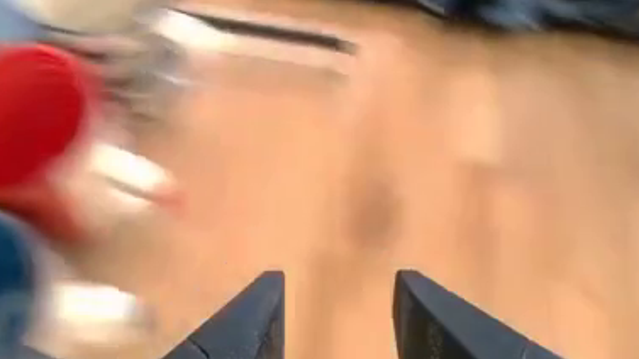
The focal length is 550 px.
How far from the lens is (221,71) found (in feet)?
1.933

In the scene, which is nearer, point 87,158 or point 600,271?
point 87,158

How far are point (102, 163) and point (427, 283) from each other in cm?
21.3

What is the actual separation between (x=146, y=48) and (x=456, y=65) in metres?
0.415

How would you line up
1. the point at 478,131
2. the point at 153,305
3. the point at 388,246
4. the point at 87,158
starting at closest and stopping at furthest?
the point at 87,158, the point at 153,305, the point at 388,246, the point at 478,131

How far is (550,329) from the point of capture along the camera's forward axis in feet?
1.631

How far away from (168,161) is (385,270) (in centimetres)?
23.4

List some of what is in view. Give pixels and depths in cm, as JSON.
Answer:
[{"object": "red mug", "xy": [7, 114], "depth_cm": 28.0}]

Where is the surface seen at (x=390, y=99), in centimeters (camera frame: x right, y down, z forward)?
(7.5, -8.6, 59.6)

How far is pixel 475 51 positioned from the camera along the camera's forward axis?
2.099 feet

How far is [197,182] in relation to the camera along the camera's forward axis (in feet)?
1.728

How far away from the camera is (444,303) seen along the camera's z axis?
0.090 m

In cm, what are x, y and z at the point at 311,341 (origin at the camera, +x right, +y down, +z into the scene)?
(-0.8, 13.9, 46.9)

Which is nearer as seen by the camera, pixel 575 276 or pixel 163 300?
pixel 163 300

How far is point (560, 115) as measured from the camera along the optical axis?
1.999 ft

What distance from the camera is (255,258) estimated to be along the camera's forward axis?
49.8cm

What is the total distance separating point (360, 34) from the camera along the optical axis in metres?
0.633

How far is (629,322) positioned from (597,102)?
0.804ft
